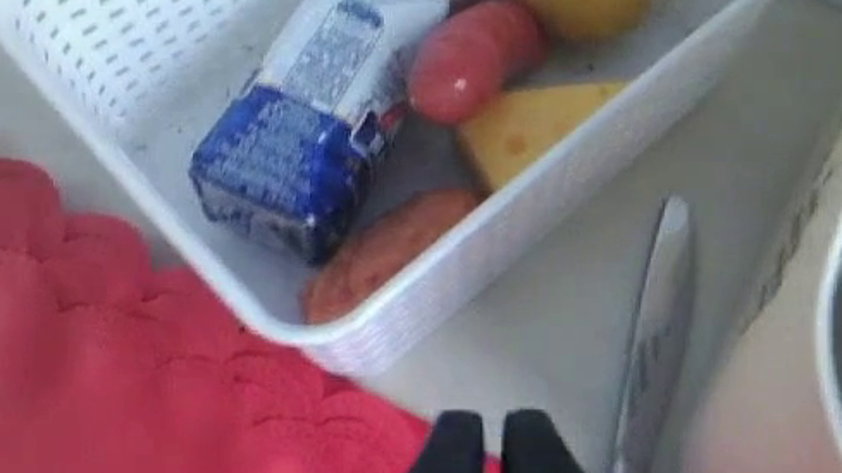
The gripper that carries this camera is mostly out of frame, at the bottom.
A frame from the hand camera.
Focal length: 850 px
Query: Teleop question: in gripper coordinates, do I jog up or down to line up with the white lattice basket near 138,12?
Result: Up.
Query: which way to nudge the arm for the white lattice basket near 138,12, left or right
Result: Left.
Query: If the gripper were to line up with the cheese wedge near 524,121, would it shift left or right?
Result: Right.
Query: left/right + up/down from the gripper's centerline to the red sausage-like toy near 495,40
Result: 0.4 centimetres right, then 3.6 centimetres up.
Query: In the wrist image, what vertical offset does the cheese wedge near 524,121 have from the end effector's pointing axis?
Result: 1.0 centimetres up.
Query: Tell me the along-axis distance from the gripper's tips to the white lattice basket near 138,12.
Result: About 18.2 centimetres.
